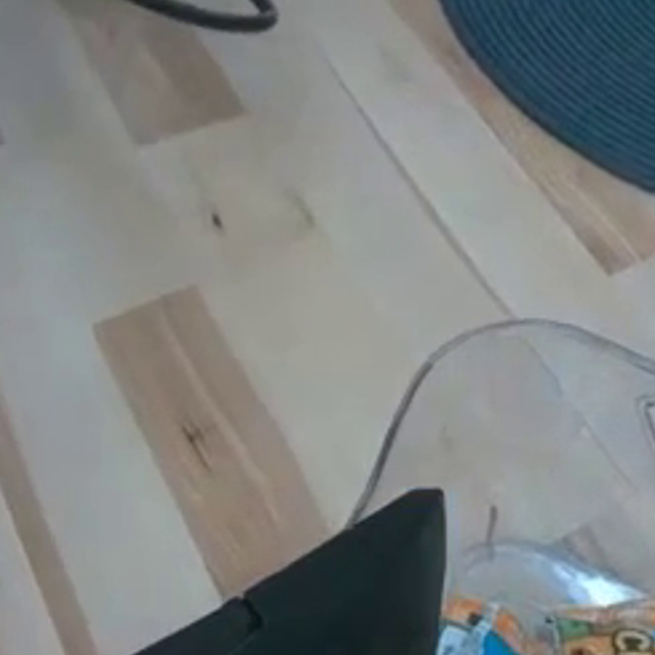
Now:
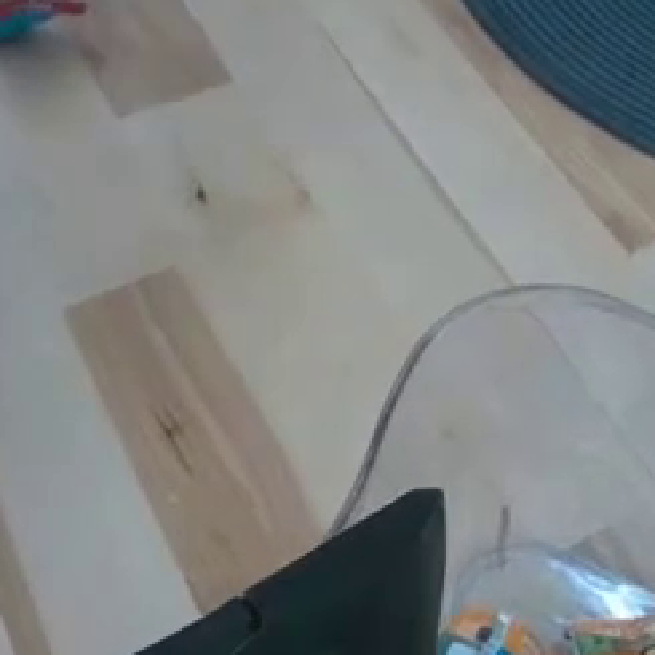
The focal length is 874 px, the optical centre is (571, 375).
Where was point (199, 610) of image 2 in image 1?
[216, 599]
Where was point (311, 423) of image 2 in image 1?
[319, 430]
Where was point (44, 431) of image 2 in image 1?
[78, 437]
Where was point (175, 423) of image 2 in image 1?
[196, 430]
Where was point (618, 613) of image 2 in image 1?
[594, 600]
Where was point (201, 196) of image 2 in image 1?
[216, 221]
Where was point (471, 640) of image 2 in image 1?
[463, 624]
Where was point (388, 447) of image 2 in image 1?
[393, 460]
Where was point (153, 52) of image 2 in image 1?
[170, 83]
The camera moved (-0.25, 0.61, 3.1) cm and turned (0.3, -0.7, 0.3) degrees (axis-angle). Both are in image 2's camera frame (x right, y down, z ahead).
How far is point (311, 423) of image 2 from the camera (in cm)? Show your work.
Match in image 1: (319, 430)
Lens distortion: small
Without the rotation = (319, 430) rotated by (-0.3, 0.7, -0.3) degrees = (331, 436)
Parallax in x = 331 - 311 = 20 px
Pixels from centre = 331 - 571 = -240 px
Depth = (focal length * move right - pixels from centre * move ahead) / parallax = (874 * (-0.25) - (-240) * 3.1) / 20 = (-218.5 - (-744)) / 20 = 525.5 / 20 = 26.3 cm
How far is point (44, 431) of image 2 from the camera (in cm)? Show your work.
Match in image 1: (78, 437)
Lens distortion: small
Without the rotation = (78, 437) rotated by (-0.3, 0.7, -0.3) degrees = (92, 444)
Parallax in x = 92 - 44 = 48 px
Pixels from centre = 92 - 571 = -479 px
Depth = (focal length * move right - pixels from centre * move ahead) / parallax = (874 * (-0.25) - (-479) * 3.1) / 48 = (-218.5 - (-1484.9)) / 48 = 1266.4 / 48 = 26.4 cm
